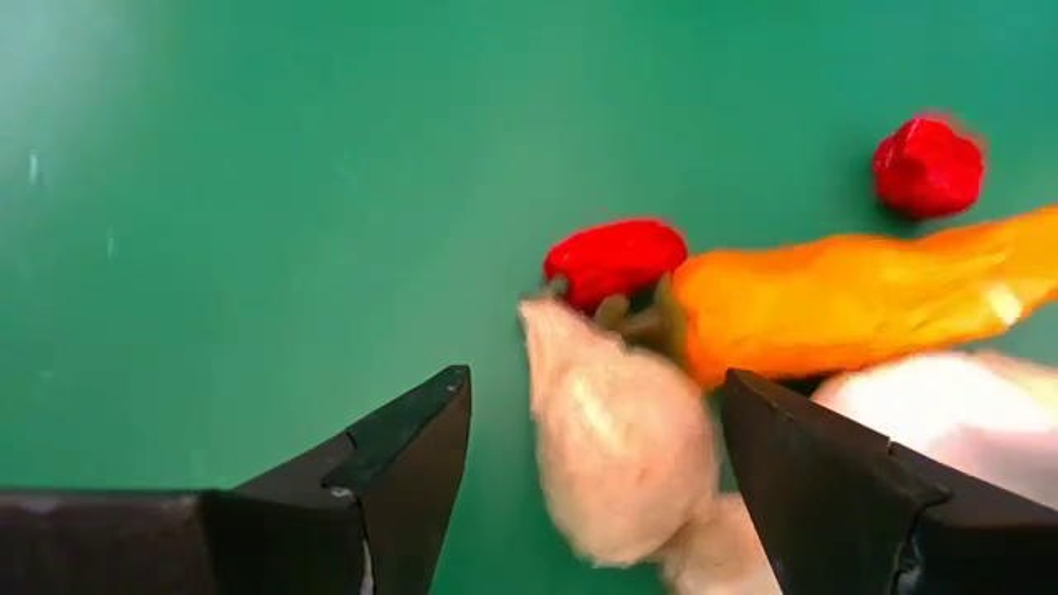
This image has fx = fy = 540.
The z-distance from the camera to the red pepper at (615, 257) is 13.4 cm.
Based on the photo, the length of the red pepper at (615, 257) is estimated at 3.2 cm.
The red pepper at (615, 257) measures 1.8 cm across.
